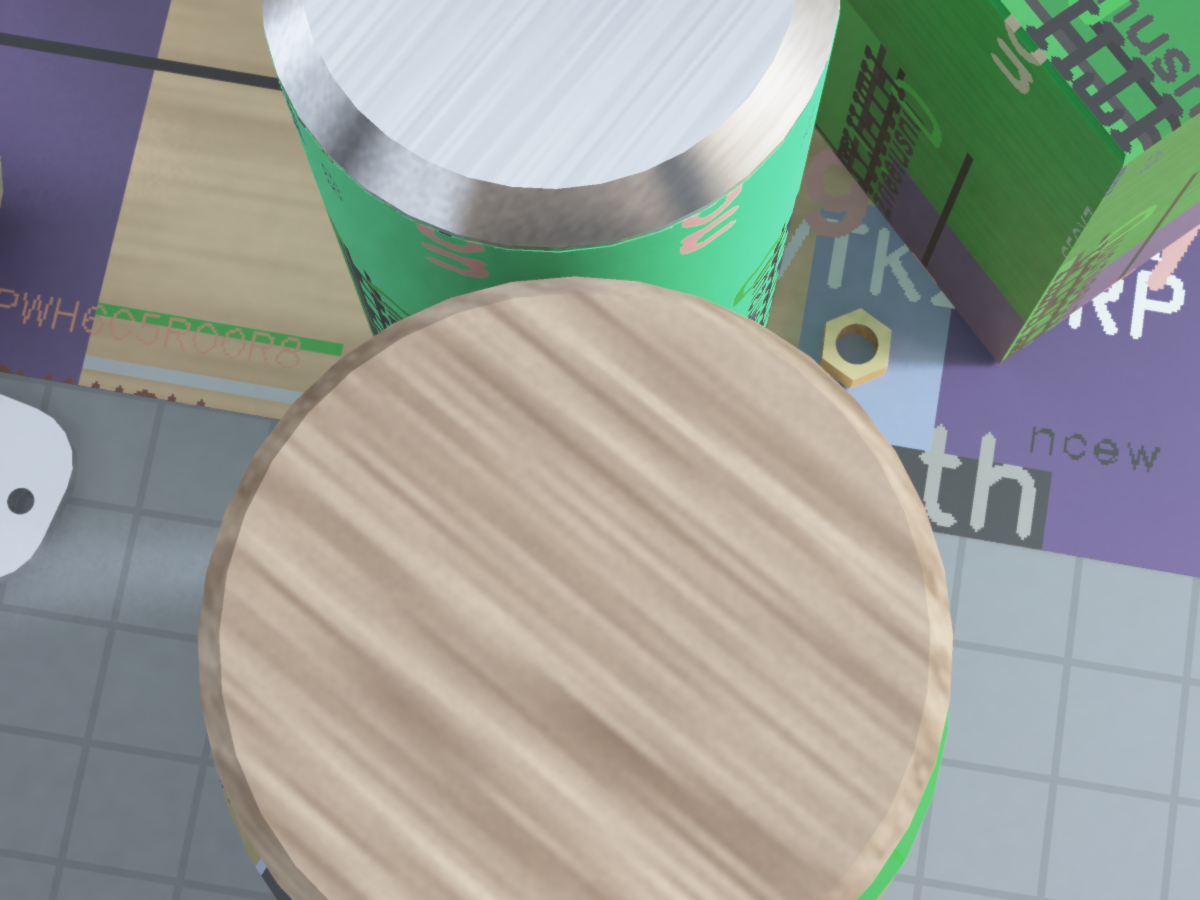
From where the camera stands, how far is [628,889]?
0.16 m

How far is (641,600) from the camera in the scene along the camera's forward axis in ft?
0.55

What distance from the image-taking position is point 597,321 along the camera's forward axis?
172mm

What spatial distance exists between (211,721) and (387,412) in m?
0.03

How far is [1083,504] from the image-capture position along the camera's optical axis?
1.051 ft

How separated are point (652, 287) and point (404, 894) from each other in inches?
2.01

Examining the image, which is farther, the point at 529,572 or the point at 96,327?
the point at 96,327

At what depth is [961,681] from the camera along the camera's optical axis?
1.032ft

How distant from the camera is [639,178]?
191 millimetres

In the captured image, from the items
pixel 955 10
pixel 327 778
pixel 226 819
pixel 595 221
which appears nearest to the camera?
pixel 327 778

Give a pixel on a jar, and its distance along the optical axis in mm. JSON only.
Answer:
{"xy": [576, 615], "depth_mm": 166}

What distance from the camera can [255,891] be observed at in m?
0.31

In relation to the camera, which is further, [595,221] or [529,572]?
[595,221]

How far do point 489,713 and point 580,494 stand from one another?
18 millimetres

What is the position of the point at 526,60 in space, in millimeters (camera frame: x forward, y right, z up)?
(193, -6, 34)

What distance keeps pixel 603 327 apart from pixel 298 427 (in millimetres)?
25

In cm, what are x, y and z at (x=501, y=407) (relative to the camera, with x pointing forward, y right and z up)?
(17.0, -0.8, 0.3)

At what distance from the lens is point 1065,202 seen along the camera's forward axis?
266mm
